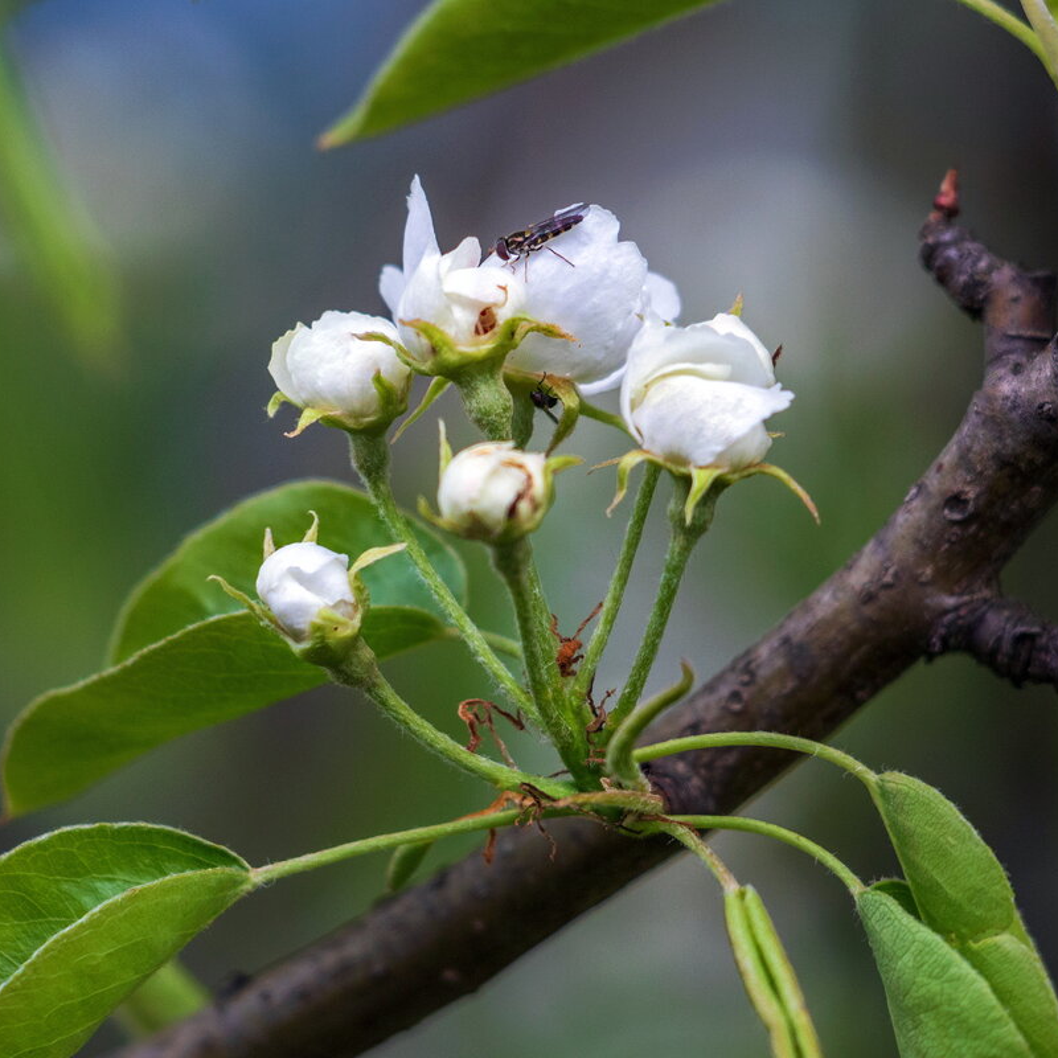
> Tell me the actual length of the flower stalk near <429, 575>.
23 millimeters
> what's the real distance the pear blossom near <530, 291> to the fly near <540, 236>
4 millimeters
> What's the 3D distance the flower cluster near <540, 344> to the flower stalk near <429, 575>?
18 millimeters
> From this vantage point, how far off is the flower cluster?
141 millimeters
